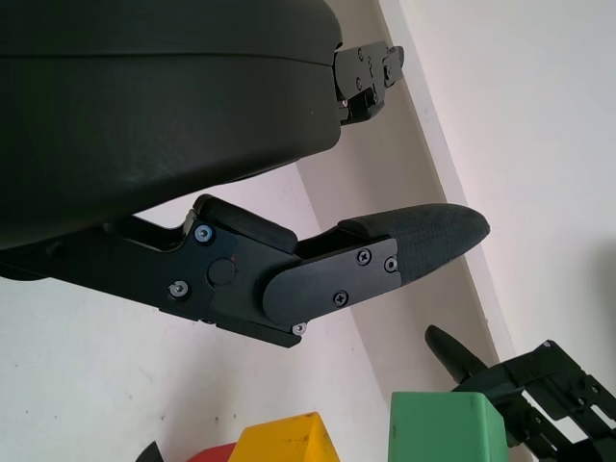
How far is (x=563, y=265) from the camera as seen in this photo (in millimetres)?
552

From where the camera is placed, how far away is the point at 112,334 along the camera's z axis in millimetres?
220

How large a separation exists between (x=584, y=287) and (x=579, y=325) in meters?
0.063

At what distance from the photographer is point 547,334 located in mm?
581

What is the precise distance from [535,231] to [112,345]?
55.5 cm

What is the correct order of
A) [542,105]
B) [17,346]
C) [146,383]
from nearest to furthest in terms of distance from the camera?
[17,346] < [146,383] < [542,105]

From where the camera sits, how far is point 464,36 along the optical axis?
1.614 ft

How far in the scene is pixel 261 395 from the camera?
34.7cm

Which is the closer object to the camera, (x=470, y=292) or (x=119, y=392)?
(x=119, y=392)

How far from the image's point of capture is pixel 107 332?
218 millimetres

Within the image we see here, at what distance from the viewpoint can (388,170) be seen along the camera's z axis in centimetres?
54.6

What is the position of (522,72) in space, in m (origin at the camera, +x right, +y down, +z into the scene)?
(0.285, -0.205, 0.495)

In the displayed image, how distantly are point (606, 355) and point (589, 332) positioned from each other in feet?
0.161

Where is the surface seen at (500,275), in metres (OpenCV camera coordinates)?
(0.291, 0.073, 0.566)

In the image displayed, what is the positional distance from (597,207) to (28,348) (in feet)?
2.129

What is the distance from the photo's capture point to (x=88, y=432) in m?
0.190

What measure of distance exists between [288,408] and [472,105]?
44.7 centimetres

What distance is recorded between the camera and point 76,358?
0.195m

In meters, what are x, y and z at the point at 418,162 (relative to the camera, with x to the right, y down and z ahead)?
(0.158, -0.093, 0.537)

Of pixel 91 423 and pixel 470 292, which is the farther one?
pixel 470 292

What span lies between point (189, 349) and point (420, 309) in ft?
1.416

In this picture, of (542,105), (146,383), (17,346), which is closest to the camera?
(17,346)

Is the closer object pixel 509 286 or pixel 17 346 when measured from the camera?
pixel 17 346
